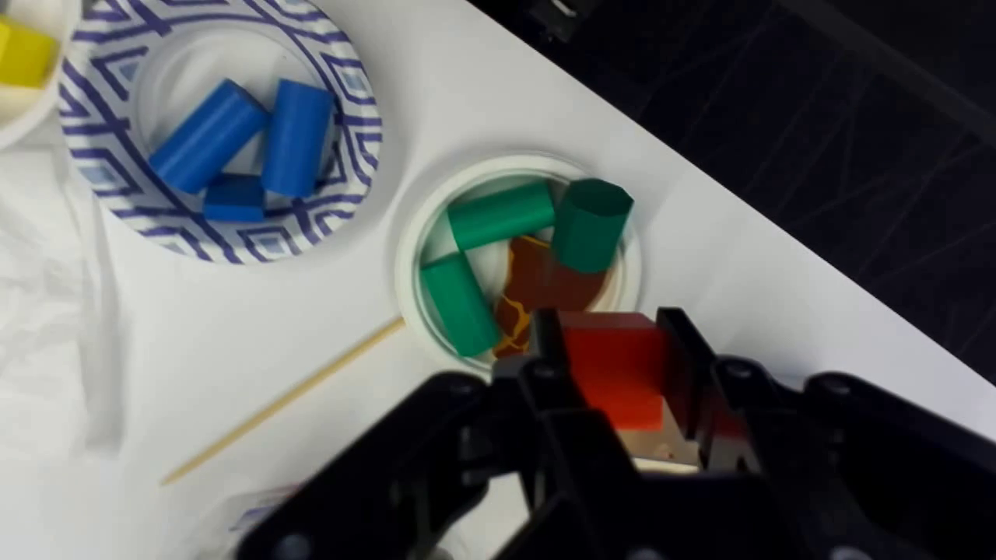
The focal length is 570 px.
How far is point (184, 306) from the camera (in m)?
0.363
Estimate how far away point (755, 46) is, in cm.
110.1
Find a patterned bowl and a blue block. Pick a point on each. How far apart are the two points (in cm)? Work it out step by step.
Patterned bowl: pixel (157, 49), depth ≈ 31.0 cm
Blue block: pixel (306, 103), depth ≈ 31.5 cm
Gap across the image ≈ 8.4 cm
Depth gap = 31.5 - 31.0 = 0.5 cm
Distance = √(gap across the image² + depth gap²) = √(8.4² + 0.5²) = 8.4 cm
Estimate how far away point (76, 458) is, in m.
0.382
